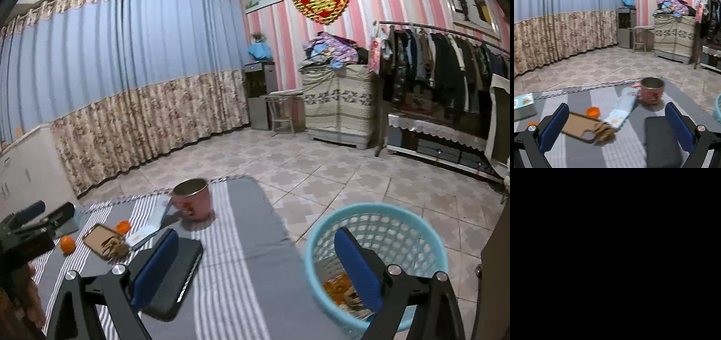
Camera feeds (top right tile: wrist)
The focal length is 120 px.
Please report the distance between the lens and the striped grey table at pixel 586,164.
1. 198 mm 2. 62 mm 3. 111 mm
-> 1
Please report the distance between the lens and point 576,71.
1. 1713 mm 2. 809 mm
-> 1
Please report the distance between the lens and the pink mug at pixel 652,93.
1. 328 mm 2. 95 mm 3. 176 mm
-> 1
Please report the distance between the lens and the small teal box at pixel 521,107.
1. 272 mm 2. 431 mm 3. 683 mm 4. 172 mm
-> 1
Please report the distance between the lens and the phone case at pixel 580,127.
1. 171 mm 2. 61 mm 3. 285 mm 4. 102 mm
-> 3
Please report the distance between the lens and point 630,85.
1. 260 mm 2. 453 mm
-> 2
